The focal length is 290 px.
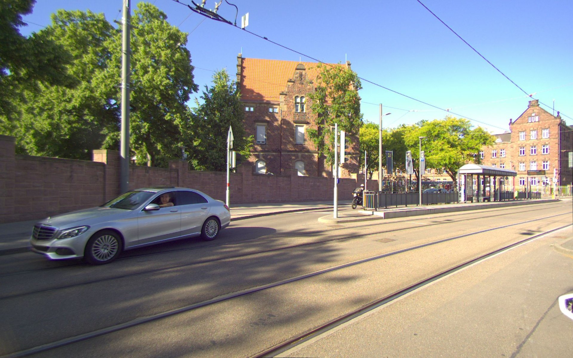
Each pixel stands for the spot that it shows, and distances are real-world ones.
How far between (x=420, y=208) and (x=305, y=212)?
649 centimetres

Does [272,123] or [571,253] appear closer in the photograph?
[571,253]

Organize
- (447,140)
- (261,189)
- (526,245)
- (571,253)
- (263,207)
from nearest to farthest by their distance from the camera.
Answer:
(571,253), (526,245), (263,207), (261,189), (447,140)

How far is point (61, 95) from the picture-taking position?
91.7 ft

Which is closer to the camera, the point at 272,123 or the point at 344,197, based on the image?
the point at 344,197

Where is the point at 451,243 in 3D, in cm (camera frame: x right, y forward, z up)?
(422, 762, -156)

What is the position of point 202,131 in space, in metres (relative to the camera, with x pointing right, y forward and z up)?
(-6.82, 23.24, 3.80)

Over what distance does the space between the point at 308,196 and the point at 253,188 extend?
19.7 ft

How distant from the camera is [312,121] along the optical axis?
4077cm

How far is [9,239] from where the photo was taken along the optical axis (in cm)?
710

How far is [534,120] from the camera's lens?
244ft

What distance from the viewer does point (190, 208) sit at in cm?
758

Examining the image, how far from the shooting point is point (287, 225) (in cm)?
1074

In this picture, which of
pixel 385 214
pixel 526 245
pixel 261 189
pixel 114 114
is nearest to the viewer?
pixel 526 245

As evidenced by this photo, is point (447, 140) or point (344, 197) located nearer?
point (344, 197)

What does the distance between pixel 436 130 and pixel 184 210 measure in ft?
161

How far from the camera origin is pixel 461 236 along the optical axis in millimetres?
8858

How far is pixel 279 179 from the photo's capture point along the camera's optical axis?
23.5 m

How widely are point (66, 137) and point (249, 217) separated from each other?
29.5 metres

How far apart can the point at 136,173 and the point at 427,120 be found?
46.8 metres

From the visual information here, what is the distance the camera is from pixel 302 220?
1185 centimetres

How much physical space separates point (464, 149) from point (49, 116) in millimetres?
52667

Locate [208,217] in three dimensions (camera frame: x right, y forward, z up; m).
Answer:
(-2.22, 8.09, -0.96)
